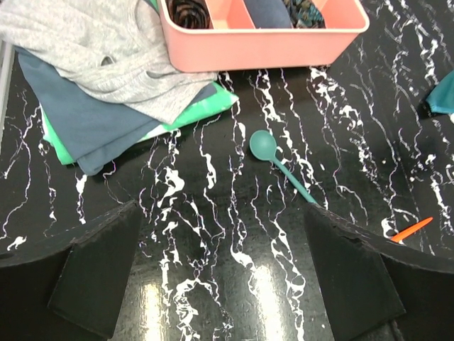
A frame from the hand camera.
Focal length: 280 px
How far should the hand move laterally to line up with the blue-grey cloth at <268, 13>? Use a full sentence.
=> The lateral shift required before the jaws line up with the blue-grey cloth at <268, 13> is 6 cm to the right.
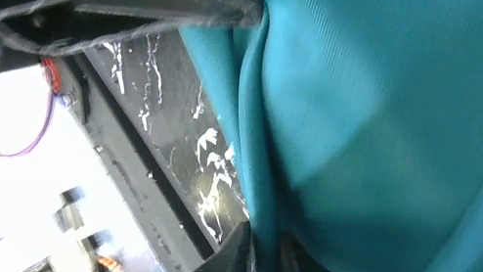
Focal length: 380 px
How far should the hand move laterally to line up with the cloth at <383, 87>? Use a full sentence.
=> The lateral shift required before the jaws line up with the cloth at <383, 87> is 3 cm to the right.
